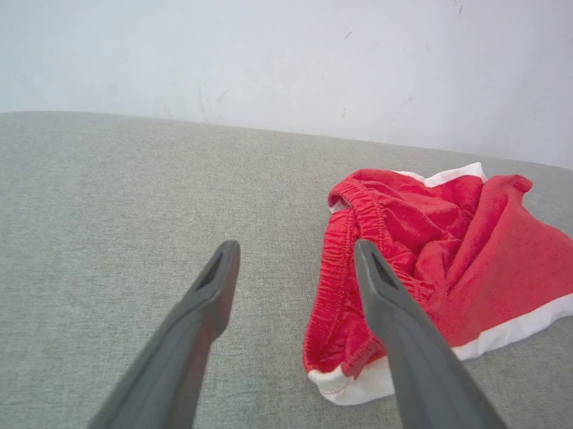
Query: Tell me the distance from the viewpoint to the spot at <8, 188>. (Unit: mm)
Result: 257 mm
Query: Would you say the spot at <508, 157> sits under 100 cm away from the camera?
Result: yes
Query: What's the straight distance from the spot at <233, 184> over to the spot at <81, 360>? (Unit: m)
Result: 0.176 m
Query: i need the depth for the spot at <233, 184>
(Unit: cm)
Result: 29.1 cm
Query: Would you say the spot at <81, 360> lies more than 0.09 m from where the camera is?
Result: yes
